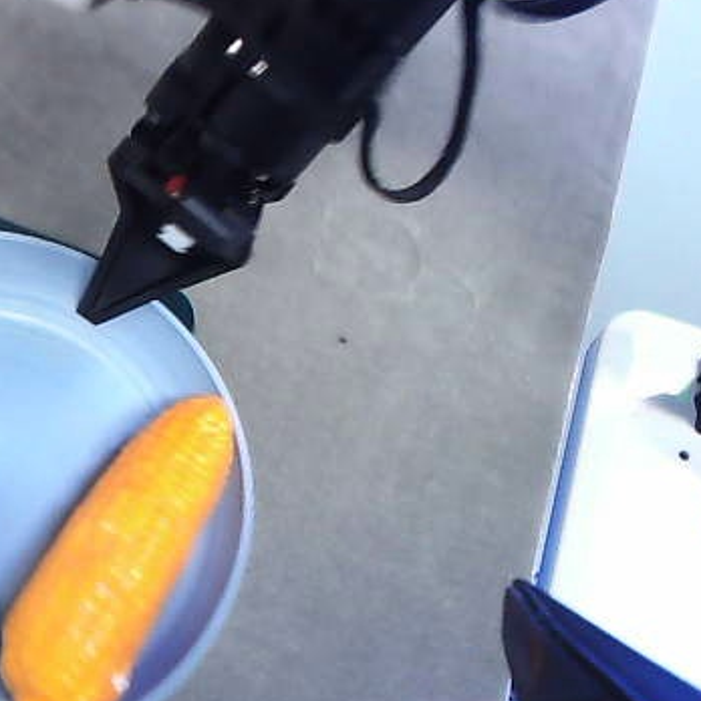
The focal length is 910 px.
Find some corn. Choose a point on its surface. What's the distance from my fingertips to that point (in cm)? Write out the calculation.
Where the fingertips would meet: at (262, 609), depth ≈ 12.3 cm
Corn: at (81, 621), depth ≈ 33.3 cm
Forward = object depth - fingertip depth = 33.3 - 12.3 = 21.0 cm
Right of the fingertips ≈ -6.4 cm
Down from the fingertips ≈ 5.5 cm
Total distance = sqrt(forward^2 + right^2 + down^2) = sqrt(21.0^2 + (-6.4)^2 + 5.5^2) = 22.6 cm
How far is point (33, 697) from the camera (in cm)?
32.6
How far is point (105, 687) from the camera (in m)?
0.338
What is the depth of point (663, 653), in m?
0.451
